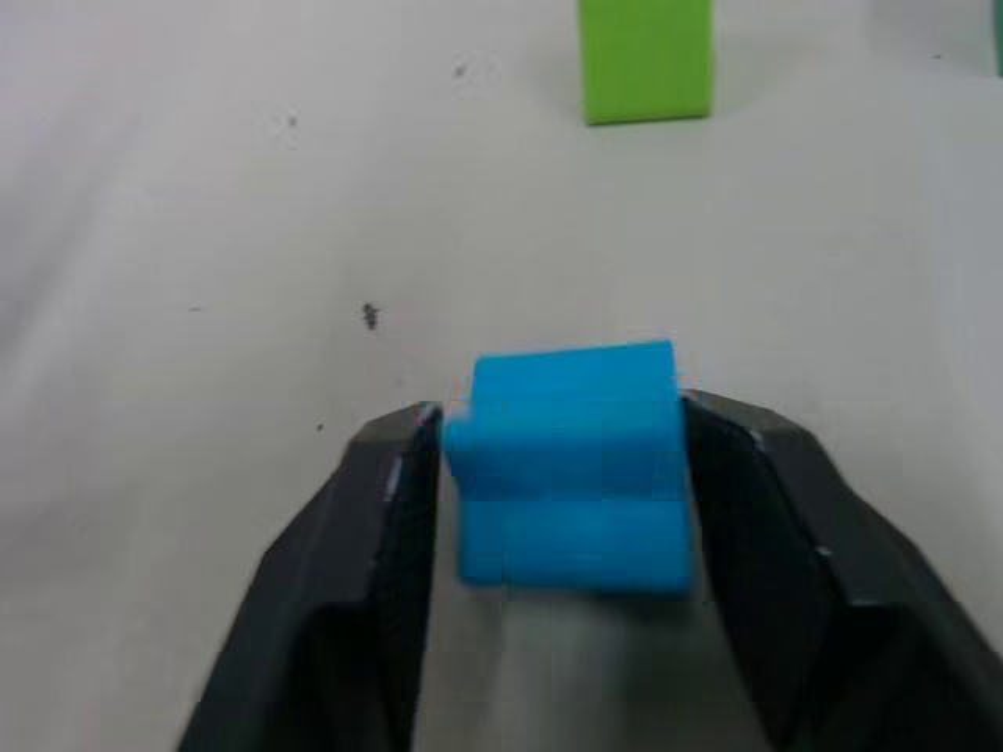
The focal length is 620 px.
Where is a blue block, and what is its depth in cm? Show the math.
Location: (575, 466)
Edge pixels: (556, 351), (577, 589)
Span in the image = √((577 - 556)² + (589 - 351)²) = 239 px
Actual span ≈ 3.5 cm
Distance = focal length × actual span / span in the image = 620 × 3.5 / 239 = 9.1 cm
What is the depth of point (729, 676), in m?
0.078
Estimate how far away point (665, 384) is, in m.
0.085
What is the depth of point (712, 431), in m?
0.085
